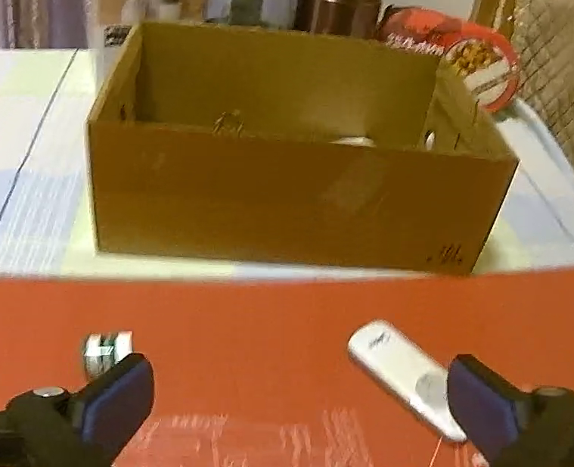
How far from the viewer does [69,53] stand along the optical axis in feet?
2.43

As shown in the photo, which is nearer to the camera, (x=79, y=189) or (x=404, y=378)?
(x=404, y=378)

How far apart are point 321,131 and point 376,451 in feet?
1.25

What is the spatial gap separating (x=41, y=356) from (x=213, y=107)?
336 millimetres

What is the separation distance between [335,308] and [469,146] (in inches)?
7.88

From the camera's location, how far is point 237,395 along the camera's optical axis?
0.38 metres

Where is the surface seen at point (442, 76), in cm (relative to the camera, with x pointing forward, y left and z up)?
(57.2, -16.6, 16.8)

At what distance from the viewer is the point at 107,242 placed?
0.45 metres

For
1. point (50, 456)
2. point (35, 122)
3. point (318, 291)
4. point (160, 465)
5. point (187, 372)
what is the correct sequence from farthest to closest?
1. point (35, 122)
2. point (318, 291)
3. point (187, 372)
4. point (160, 465)
5. point (50, 456)

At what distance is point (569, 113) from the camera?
88.2 cm

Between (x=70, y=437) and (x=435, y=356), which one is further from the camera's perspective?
(x=435, y=356)

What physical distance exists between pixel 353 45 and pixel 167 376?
0.38m

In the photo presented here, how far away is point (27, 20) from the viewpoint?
1.38 meters

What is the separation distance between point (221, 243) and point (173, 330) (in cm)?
8.5

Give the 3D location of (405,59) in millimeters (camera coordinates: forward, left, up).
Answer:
(581, -127, 188)

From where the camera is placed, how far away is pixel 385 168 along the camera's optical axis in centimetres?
41.7

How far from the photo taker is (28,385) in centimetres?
35.3

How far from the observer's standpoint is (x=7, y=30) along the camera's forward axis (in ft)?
4.67

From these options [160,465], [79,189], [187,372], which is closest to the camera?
[160,465]

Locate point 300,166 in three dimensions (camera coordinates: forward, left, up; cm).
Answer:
(41.1, -1.0, 4.9)

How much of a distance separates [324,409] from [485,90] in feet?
1.77

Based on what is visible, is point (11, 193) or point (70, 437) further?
point (11, 193)

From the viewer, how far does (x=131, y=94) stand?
0.53 m
